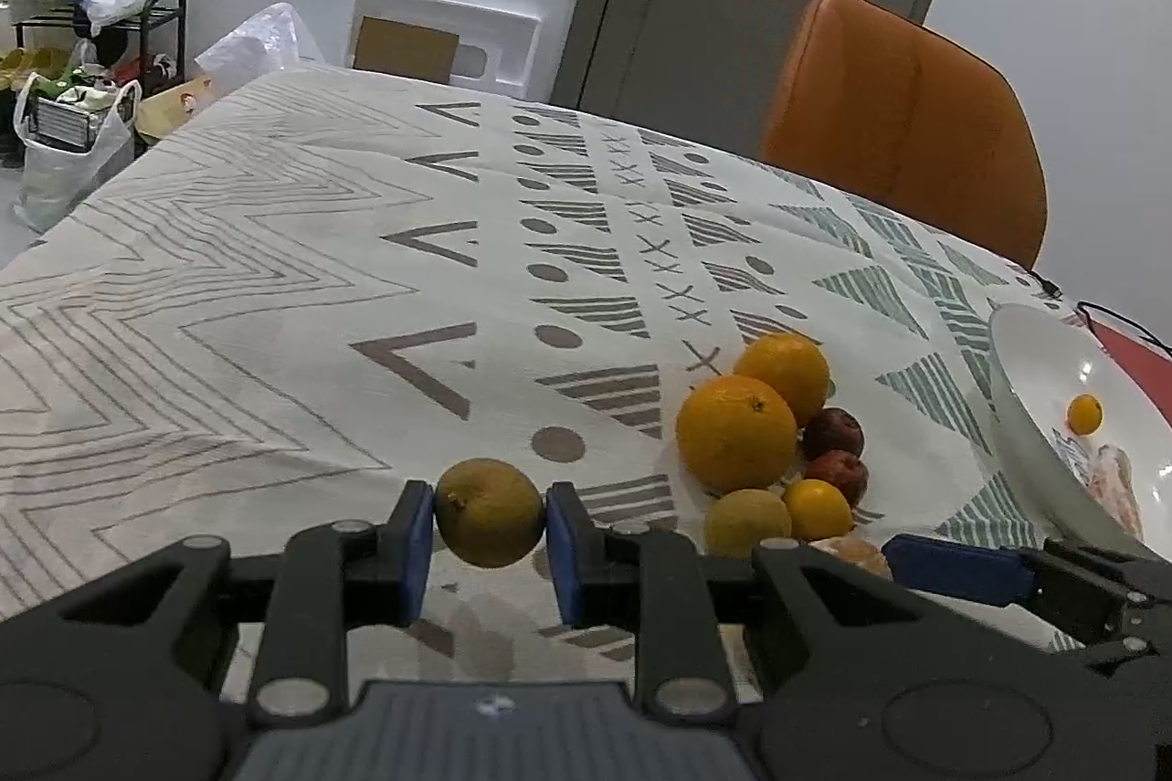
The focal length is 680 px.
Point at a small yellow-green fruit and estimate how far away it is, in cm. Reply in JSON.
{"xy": [489, 512], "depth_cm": 13.8}
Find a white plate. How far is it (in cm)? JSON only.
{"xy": [1035, 432], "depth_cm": 23.3}
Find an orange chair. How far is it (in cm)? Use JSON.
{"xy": [903, 119], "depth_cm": 70.1}
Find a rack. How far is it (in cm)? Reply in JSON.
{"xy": [118, 21], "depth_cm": 138.4}
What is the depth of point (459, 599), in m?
0.176
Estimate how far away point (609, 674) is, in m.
0.166
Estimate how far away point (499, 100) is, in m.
0.468
